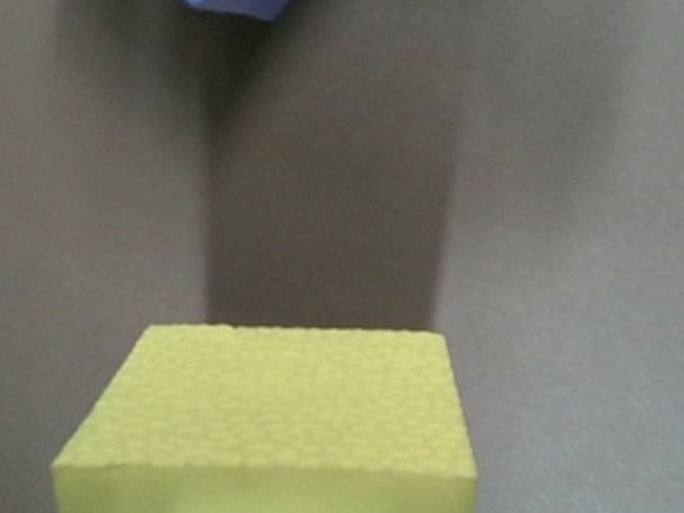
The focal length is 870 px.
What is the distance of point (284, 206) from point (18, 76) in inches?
3.23

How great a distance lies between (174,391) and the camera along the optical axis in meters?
0.137

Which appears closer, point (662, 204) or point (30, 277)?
point (662, 204)

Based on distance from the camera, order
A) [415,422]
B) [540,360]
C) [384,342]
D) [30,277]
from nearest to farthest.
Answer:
1. [415,422]
2. [384,342]
3. [540,360]
4. [30,277]

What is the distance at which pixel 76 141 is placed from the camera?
236 mm

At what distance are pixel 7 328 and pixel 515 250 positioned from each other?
147 millimetres

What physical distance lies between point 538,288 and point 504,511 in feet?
0.206

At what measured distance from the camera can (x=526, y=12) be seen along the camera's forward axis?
8.21 inches

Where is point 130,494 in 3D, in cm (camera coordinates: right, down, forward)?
(-2.9, 3.2, 11.7)

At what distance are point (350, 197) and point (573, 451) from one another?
0.089 meters

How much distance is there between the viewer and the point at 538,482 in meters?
0.232

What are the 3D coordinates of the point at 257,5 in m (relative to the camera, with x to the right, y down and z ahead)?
(-0.019, -0.057, 0.197)

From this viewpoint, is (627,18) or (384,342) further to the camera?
(627,18)

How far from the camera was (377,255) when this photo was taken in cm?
22.7

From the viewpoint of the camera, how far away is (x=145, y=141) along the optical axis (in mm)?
232

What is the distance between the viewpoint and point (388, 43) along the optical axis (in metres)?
0.216

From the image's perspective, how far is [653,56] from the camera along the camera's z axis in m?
0.205

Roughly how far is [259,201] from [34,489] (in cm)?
11.5

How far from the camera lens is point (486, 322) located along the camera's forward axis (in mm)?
225

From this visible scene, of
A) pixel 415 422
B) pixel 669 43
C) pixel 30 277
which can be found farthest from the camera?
pixel 30 277

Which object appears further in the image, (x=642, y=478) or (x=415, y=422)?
(x=642, y=478)

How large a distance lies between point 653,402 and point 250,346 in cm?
11.8

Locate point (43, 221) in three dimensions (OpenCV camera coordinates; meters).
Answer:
(-0.084, -0.010, 0.242)
